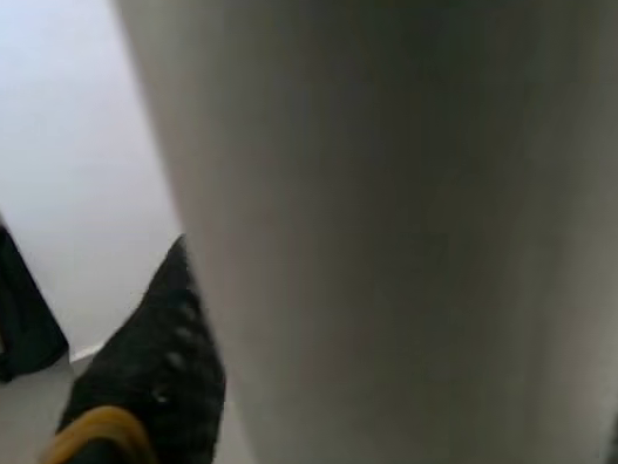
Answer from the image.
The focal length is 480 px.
- If you stretched a string from the spot at pixel [441, 129] straight to the spot at pixel [603, 94], how long would it be?
- 30 millimetres.
- Tell me the distance between the spot at pixel [508, 47] and the spot at pixel [520, 298].
- 50 millimetres.
- How far does the spot at pixel [74, 458] sit from the spot at pixel [406, 40]?
- 100 millimetres.
